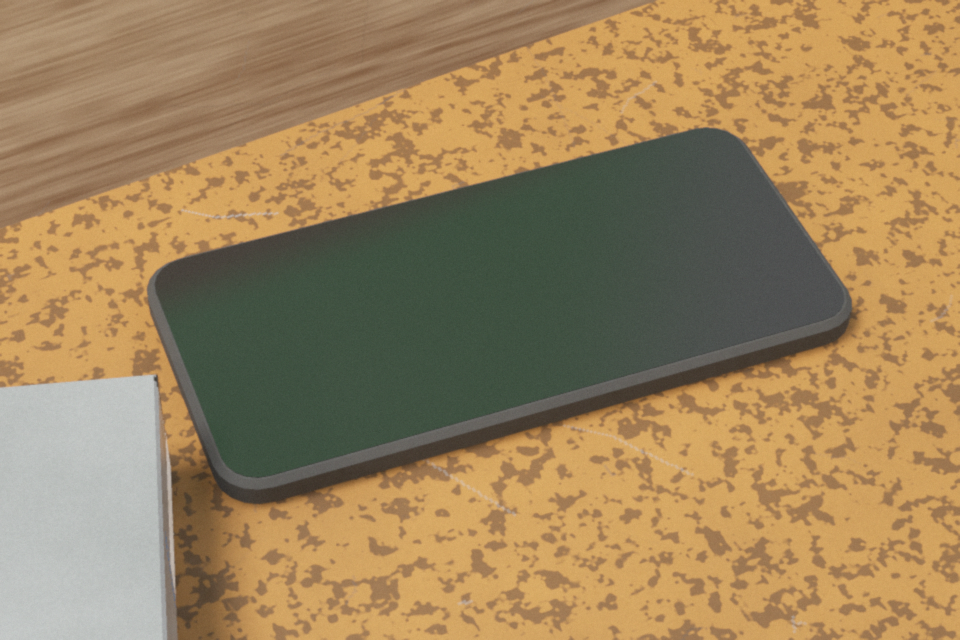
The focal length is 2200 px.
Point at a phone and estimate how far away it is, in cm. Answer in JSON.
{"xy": [488, 311], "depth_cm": 50.6}
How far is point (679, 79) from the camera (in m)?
0.577
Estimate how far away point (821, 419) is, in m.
0.496
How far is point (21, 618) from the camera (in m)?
0.415
